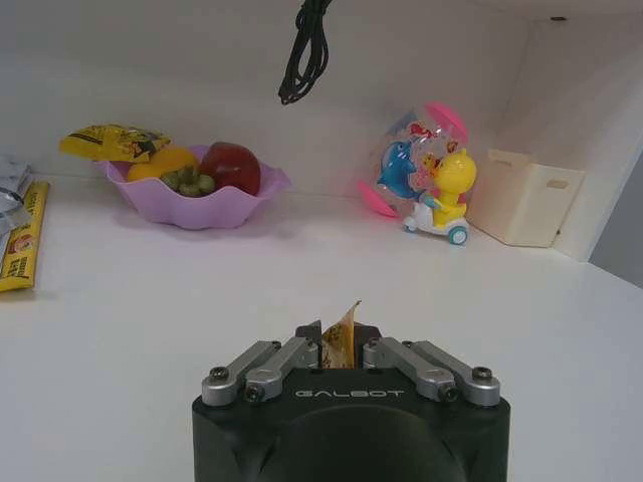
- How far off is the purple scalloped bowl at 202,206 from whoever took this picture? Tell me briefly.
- Close to 38.3 centimeters.
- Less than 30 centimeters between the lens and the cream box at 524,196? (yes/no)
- No.
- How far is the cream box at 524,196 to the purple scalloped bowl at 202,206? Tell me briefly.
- Just about 43.1 centimeters.
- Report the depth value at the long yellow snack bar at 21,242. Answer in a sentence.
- The camera is 31.4 centimeters from the long yellow snack bar at 21,242.
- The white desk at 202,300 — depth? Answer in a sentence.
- The camera is 30.3 centimeters from the white desk at 202,300.
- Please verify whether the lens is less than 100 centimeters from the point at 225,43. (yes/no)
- Yes.
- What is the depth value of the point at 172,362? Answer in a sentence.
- The camera is 23.8 centimeters from the point at 172,362.
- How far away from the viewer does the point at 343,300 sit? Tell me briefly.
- Maybe 34.3 centimeters.
